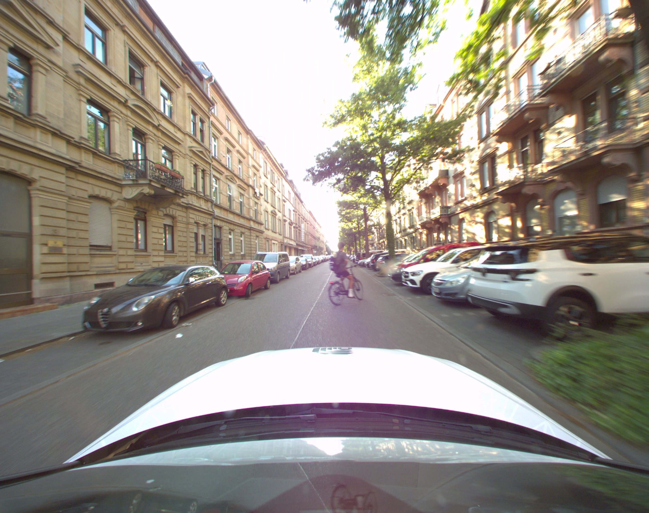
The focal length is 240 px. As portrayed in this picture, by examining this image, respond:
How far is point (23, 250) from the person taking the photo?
739 centimetres

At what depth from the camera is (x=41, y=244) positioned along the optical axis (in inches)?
298

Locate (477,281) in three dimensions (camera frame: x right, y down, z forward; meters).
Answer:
(3.04, 0.53, 4.97)

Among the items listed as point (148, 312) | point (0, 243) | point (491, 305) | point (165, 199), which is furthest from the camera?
point (165, 199)

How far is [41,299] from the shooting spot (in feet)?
24.7

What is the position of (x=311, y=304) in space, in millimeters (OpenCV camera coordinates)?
(-549, 1524, 7507)

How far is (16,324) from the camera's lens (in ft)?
19.2

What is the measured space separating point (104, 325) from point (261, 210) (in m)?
25.2

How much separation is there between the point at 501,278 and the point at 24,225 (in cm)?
1297

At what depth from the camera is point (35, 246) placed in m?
7.52

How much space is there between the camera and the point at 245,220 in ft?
79.7

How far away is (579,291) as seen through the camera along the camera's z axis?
3971 mm

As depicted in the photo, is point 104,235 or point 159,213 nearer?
point 104,235

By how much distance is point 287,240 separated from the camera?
43420mm

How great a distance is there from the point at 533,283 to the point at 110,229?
14095 millimetres

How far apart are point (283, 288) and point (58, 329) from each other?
7671 millimetres

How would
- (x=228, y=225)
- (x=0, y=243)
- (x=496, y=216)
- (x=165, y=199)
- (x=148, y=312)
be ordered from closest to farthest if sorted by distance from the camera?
(x=148, y=312), (x=0, y=243), (x=165, y=199), (x=496, y=216), (x=228, y=225)

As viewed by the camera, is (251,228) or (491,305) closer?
(491,305)

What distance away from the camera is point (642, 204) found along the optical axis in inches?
331

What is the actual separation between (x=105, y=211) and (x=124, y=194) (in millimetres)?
1037

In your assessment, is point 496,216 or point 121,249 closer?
point 121,249

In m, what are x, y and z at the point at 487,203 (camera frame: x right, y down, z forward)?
(11.06, -3.57, 16.98)

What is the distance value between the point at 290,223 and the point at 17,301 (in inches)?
1514
